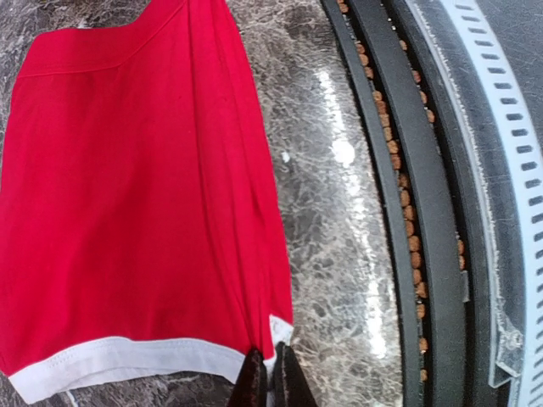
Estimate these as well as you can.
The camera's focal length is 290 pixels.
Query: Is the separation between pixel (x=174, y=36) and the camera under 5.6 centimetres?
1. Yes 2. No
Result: 2
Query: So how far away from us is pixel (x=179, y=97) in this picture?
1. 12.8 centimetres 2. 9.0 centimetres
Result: 1
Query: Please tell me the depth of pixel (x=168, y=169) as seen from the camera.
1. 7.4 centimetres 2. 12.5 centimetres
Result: 2
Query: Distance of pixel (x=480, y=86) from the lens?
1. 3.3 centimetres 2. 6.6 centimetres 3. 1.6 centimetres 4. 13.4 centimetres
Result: 4
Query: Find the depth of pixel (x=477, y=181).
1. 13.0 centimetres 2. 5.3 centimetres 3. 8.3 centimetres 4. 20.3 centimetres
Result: 1
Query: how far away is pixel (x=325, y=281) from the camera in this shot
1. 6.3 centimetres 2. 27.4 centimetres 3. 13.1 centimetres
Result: 3
